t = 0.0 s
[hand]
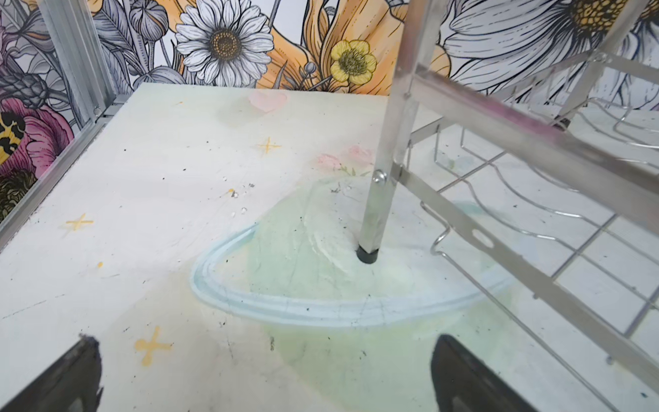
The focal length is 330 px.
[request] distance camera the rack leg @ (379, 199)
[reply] 0.236 metres
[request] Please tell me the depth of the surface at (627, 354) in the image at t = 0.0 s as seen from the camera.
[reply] 0.172 metres
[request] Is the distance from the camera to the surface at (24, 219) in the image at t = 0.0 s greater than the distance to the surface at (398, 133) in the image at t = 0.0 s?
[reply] Yep
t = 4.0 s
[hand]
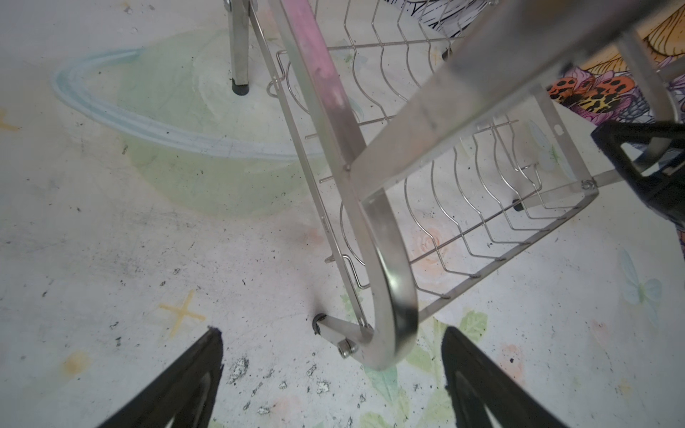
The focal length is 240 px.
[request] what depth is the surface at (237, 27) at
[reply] 0.179 metres
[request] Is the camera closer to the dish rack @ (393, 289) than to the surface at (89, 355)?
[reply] Yep
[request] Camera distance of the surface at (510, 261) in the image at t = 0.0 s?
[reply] 0.194 metres
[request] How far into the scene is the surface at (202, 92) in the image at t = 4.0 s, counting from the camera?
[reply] 0.229 metres
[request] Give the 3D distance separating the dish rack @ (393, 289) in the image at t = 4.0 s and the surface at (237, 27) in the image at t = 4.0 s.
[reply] 0.201 metres
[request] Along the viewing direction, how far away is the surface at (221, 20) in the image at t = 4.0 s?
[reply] 0.256 metres
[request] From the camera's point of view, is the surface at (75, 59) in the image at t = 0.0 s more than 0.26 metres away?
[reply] Yep
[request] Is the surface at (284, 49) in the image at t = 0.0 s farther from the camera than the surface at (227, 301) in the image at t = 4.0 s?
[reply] Yep
